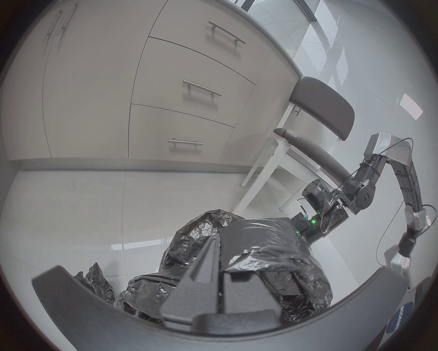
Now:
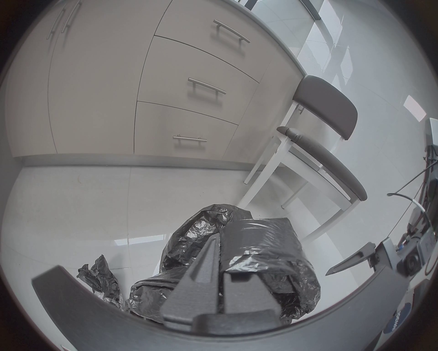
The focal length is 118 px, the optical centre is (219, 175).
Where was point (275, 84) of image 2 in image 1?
[271, 86]
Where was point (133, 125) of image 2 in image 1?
[127, 128]
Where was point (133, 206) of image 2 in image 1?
[128, 211]
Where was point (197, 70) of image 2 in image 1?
[192, 72]
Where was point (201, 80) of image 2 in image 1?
[196, 82]
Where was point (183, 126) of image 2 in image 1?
[178, 129]
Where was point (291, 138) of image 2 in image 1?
[288, 140]
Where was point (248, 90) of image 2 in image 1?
[244, 92]
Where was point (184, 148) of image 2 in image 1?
[180, 151]
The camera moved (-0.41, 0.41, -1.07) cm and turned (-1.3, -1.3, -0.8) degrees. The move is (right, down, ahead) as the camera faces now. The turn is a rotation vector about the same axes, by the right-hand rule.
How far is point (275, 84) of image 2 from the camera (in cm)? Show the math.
Match in image 1: (271, 86)
Lens distortion: too large to triangulate
Estimated depth ~ 45.6 cm
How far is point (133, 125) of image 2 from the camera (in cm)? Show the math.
Match in image 1: (127, 128)
Lens distortion: too large to triangulate
Estimated depth ~ 35.8 cm
